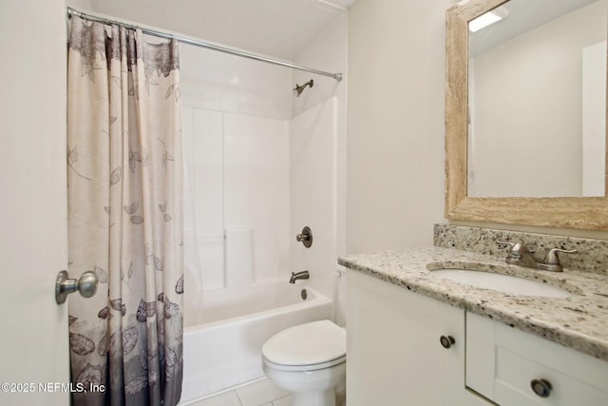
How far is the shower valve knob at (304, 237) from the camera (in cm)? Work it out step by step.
Endpoints: (307, 226), (307, 248)
Actual span ≈ 17.6 cm
Span in pixels = 248 − 226 = 22 px
Focal length ≈ 260 px
Distance from the camera = focal length × actual span ÷ span in pixels = 260 × 17.6 ÷ 22 = 208.0 cm
